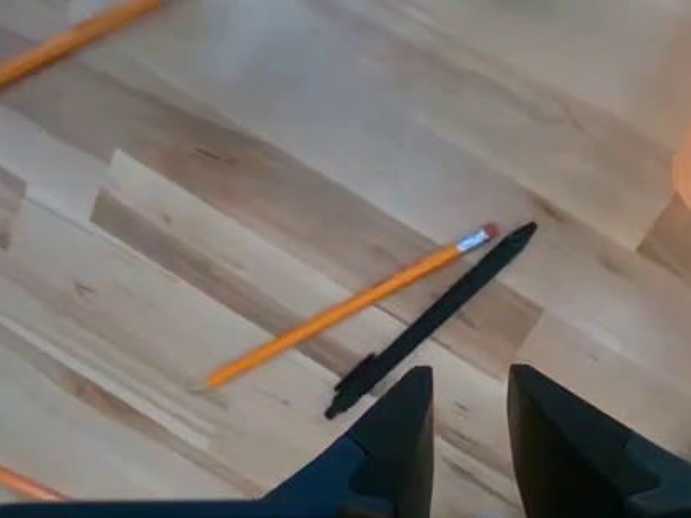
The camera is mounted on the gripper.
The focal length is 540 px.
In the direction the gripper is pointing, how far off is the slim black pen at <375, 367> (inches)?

approx. 5.9 in

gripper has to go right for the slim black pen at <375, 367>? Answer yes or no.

no

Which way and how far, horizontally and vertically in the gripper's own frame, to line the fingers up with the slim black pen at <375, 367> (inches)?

1.4 in left and 3.0 in down

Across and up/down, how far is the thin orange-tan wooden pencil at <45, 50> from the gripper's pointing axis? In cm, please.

20.4 cm left and 7.7 cm up

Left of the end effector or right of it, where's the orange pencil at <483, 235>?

right

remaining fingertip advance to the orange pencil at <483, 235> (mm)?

approx. 150 mm

